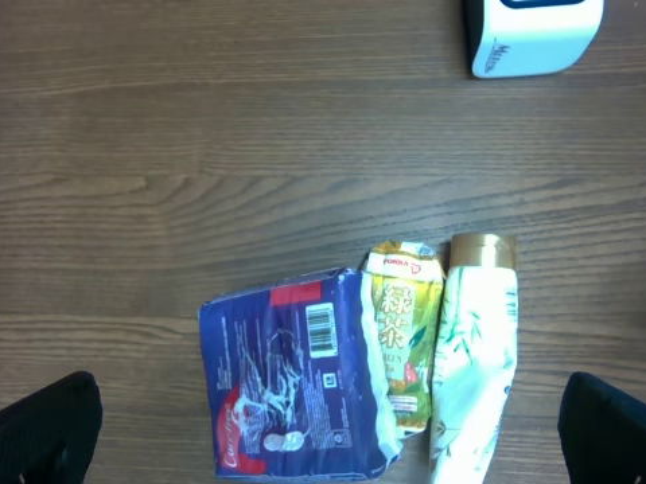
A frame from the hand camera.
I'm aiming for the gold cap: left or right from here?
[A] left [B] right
B

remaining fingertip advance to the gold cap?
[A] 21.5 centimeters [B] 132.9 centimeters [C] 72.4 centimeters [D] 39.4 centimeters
A

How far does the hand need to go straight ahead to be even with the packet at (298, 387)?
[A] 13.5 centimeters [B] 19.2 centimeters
A

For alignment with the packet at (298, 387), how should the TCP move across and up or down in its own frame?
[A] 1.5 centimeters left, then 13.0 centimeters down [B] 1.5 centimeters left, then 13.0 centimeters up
A

